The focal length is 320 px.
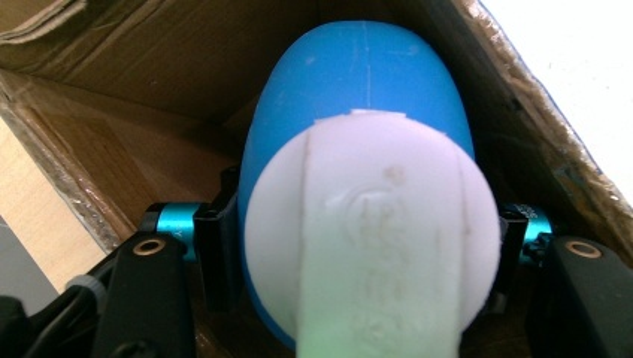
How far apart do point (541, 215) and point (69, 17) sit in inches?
4.83

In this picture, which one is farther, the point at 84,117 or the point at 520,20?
the point at 520,20

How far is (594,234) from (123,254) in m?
0.097

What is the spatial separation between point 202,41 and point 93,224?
0.274 feet

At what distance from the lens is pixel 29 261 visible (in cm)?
28.5

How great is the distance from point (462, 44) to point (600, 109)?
0.704 ft

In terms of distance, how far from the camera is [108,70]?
0.344 feet

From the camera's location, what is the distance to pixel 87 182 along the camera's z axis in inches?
3.15

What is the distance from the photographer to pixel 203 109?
0.179 m

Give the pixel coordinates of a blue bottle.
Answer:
(359,90)

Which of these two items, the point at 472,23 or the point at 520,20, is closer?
the point at 472,23

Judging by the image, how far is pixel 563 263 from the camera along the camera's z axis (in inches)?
2.49

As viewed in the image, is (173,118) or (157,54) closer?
(157,54)

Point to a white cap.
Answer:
(373, 240)

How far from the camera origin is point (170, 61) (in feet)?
0.405

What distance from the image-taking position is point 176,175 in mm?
116

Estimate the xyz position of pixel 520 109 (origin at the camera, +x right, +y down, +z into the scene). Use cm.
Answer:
(4.5, -1.5, 7.1)

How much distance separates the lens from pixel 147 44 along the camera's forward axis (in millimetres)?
107

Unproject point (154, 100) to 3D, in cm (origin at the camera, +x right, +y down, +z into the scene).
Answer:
(-6.9, -3.3, 13.9)

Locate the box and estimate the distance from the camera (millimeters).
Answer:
[112,97], 118 millimeters
